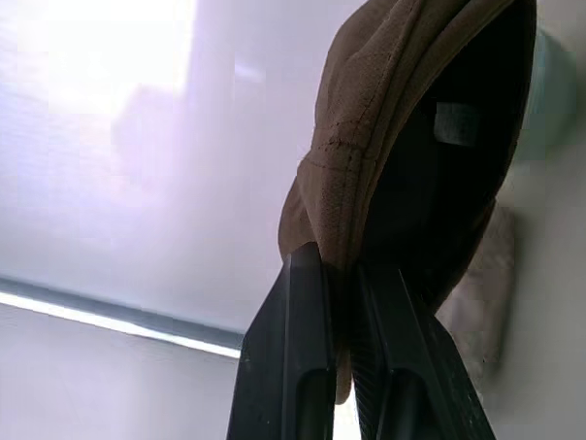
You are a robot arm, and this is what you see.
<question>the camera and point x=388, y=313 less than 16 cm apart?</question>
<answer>yep</answer>
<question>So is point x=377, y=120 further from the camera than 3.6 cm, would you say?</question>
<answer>yep</answer>
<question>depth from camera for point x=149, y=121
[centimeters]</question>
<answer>62.9 cm</answer>
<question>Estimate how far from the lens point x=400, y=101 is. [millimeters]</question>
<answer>82 mm</answer>
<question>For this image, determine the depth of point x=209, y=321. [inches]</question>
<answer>33.1 in</answer>
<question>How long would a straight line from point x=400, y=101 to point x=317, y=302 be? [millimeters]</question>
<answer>46 mm</answer>
